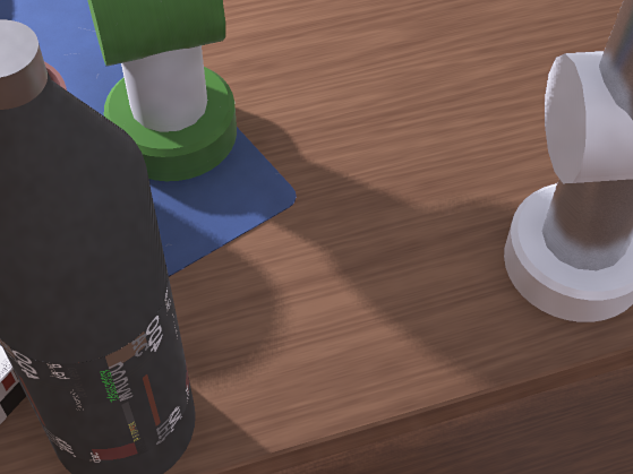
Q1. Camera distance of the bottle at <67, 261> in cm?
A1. Approx. 39.7 centimetres.

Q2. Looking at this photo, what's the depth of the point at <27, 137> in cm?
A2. Approx. 37.1 centimetres.

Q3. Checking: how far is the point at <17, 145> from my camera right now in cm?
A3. Approx. 37.2 centimetres.

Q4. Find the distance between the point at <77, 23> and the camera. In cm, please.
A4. Approx. 81.3 centimetres.

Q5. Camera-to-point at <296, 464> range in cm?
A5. Approx. 62.0 centimetres.

